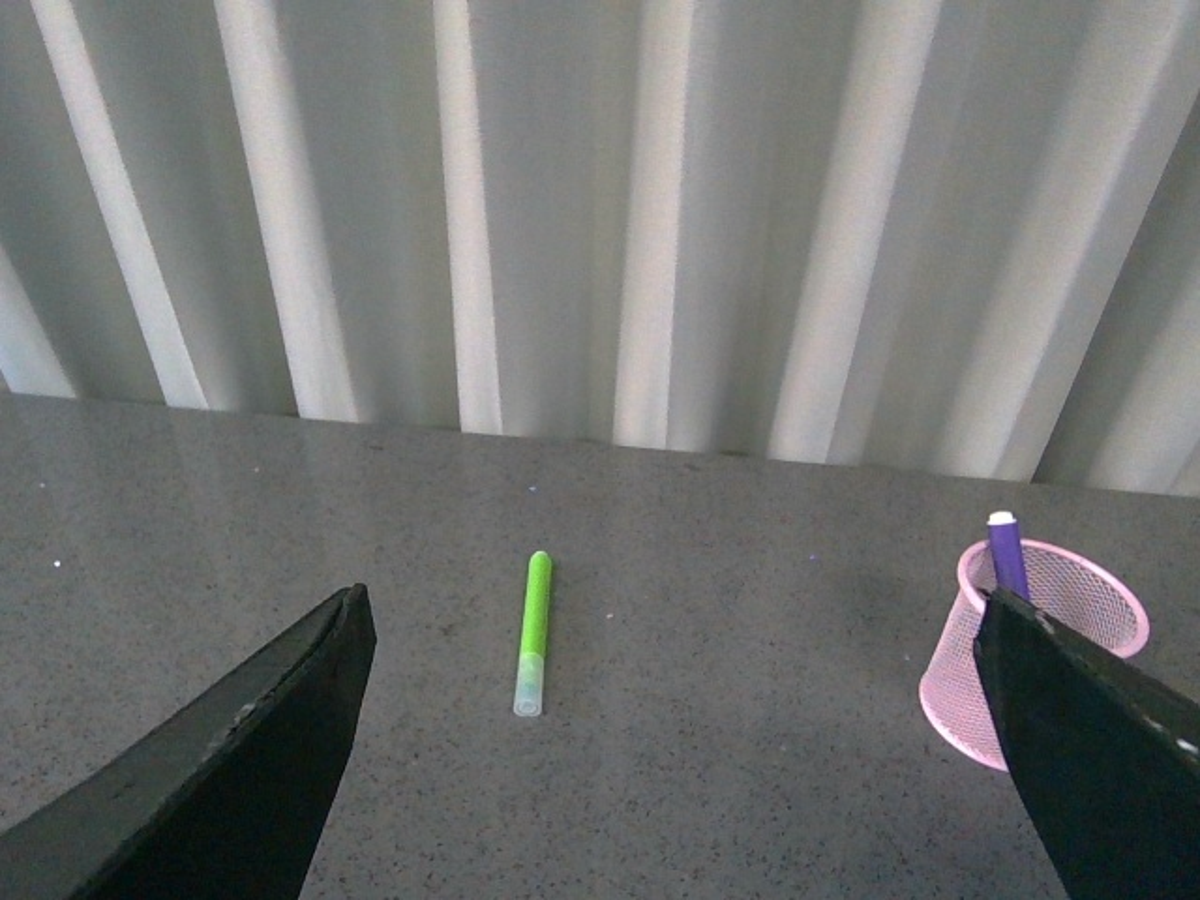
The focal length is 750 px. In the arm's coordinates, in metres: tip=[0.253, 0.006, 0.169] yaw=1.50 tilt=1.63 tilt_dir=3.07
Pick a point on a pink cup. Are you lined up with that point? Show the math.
Pink cup: pixel (1079, 587)
Spot straight below the gripper: below the picture
Error right in the picture ≈ 0.264 m
Error up in the picture ≈ 0.254 m
Picture right, in the arm's axes = (cos(yaw), sin(yaw)) = (cos(1.50), sin(1.50)) = (0.071, 0.997)
Picture up, in the arm's axes = (-sin(yaw), cos(yaw)) = (-0.997, 0.071)
Move = error right × picture right + error up × picture up = 0.264 × (0.071, 0.997) + 0.254 × (-0.997, 0.071) = (-0.234, 0.281) m
Target = tip + move = (0.253, 0.006) + (-0.234, 0.281) = (0.019, 0.287) m
Length of the move = √((-0.234)² + 0.281²) = 0.366 m
Lined up (within 0.02 m)? 0.366 ≥ 0.02, so no
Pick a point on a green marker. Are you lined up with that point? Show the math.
Green marker: pixel (535, 632)
Spot straight below the gripper: below the picture
Error right in the picture ≈ -0.041 m
Error up in the picture ≈ 0.291 m
Picture right, in the arm's axes = (cos(yaw), sin(yaw)) = (cos(1.50), sin(1.50)) = (0.071, 0.997)
Picture up, in the arm's axes = (-sin(yaw), cos(yaw)) = (-0.997, 0.071)
Move = error right × picture right + error up × picture up = -0.041 × (0.071, 0.997) + 0.291 × (-0.997, 0.071) = (-0.293, -0.020) m
Target = tip + move = (0.253, 0.006) + (-0.293, -0.020) = (-0.040, -0.014) m
Length of the move = √((-0.293)² + (-0.020)²) = 0.294 m
Lined up (within 0.02 m)? 0.294 ≥ 0.02, so no
